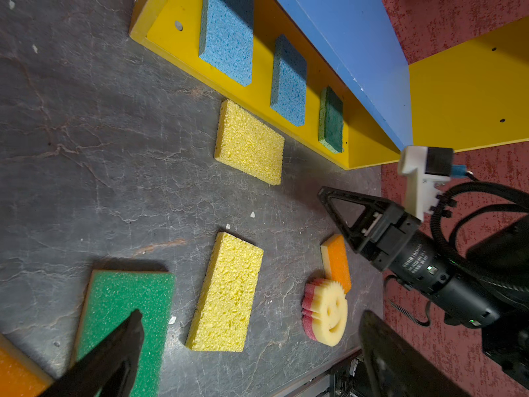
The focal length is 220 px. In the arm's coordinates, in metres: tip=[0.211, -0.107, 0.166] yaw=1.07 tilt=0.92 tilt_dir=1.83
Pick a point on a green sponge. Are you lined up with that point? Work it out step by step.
Green sponge: at (120, 292)
Where the gripper would land, going straight down: (135, 274)
Gap right in the picture ~ -0.011 m
Gap up in the picture ~ -0.013 m
Picture right, in the arm's axes = (cos(yaw), sin(yaw)) = (cos(1.07), sin(1.07)) = (0.480, 0.877)
Picture up, in the arm's axes = (-sin(yaw), cos(yaw)) = (-0.877, 0.480)
Move = gap right * picture right + gap up * picture up = -0.011 * (0.480, 0.877) + (-0.013) * (-0.877, 0.480) = (0.006, -0.016) m
Goal = tip + move = (0.211, -0.107) + (0.006, -0.016) = (0.217, -0.123) m
Distance to move = sqrt(0.006**2 + (-0.016)**2) = 0.017 m
Lined up (within 0.02 m)? 0.017 < 0.02, so yes
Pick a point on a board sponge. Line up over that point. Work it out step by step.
Board sponge: at (225, 301)
Where the gripper would land, going straight down: (135, 274)
Gap right in the picture ~ 0.103 m
Gap up in the picture ~ -0.044 m
Picture right, in the arm's axes = (cos(yaw), sin(yaw)) = (cos(1.07), sin(1.07)) = (0.480, 0.877)
Picture up, in the arm's axes = (-sin(yaw), cos(yaw)) = (-0.877, 0.480)
Move = gap right * picture right + gap up * picture up = 0.103 * (0.480, 0.877) + (-0.044) * (-0.877, 0.480) = (0.088, 0.069) m
Goal = tip + move = (0.211, -0.107) + (0.088, 0.069) = (0.299, -0.038) m
Distance to move = sqrt(0.088**2 + 0.069**2) = 0.112 m
Lined up already (within 0.02 m)? 0.112 >= 0.02, so no
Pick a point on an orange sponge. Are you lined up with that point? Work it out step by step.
Orange sponge: at (334, 247)
Where the gripper would land, going straight down: (135, 274)
Gap right in the picture ~ 0.378 m
Gap up in the picture ~ -0.004 m
Picture right, in the arm's axes = (cos(yaw), sin(yaw)) = (cos(1.07), sin(1.07)) = (0.480, 0.877)
Picture up, in the arm's axes = (-sin(yaw), cos(yaw)) = (-0.877, 0.480)
Move = gap right * picture right + gap up * picture up = 0.378 * (0.480, 0.877) + (-0.004) * (-0.877, 0.480) = (0.185, 0.330) m
Goal = tip + move = (0.211, -0.107) + (0.185, 0.330) = (0.396, 0.223) m
Distance to move = sqrt(0.185**2 + 0.330**2) = 0.378 m
Lined up (within 0.02 m)? 0.378 >= 0.02, so no
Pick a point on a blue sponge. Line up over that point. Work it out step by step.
Blue sponge: at (225, 47)
Where the gripper would land, going straight down: (135, 274)
Gap right in the picture ~ 0.090 m
Gap up in the picture ~ 0.245 m
Picture right, in the arm's axes = (cos(yaw), sin(yaw)) = (cos(1.07), sin(1.07)) = (0.480, 0.877)
Picture up, in the arm's axes = (-sin(yaw), cos(yaw)) = (-0.877, 0.480)
Move = gap right * picture right + gap up * picture up = 0.090 * (0.480, 0.877) + 0.245 * (-0.877, 0.480) = (-0.172, 0.197) m
Goal = tip + move = (0.211, -0.107) + (-0.172, 0.197) = (0.039, 0.090) m
Distance to move = sqrt((-0.172)**2 + 0.197**2) = 0.262 m
Lined up already (within 0.02 m)? 0.262 >= 0.02, so no
